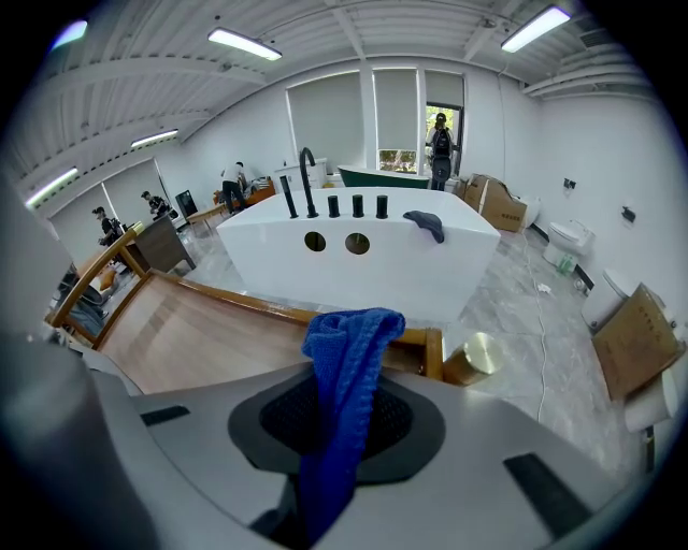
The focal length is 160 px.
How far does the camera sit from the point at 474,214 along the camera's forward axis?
0.63m

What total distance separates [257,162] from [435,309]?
448.3cm

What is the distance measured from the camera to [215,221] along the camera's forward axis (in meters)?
3.17

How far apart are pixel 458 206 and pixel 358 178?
1.52 m

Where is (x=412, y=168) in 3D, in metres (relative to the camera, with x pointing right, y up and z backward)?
(1.461, 2.374, -2.747)

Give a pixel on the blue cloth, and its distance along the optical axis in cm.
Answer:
(349,335), 8.9 cm

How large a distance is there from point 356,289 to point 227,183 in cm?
411.6

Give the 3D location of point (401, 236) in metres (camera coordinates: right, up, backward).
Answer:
(0.244, 0.191, -0.613)

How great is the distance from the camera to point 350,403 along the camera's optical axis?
72mm

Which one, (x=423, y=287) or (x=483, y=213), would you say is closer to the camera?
(x=423, y=287)

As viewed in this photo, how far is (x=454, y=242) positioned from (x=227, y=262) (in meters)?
2.07

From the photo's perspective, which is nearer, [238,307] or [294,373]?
[294,373]

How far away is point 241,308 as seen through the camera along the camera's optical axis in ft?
0.58

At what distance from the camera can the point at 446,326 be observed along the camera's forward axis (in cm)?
85.1

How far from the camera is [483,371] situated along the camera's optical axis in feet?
0.20

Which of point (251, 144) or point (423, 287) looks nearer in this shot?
point (423, 287)

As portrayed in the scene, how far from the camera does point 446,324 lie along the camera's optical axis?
853mm

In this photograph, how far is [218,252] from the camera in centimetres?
189.0
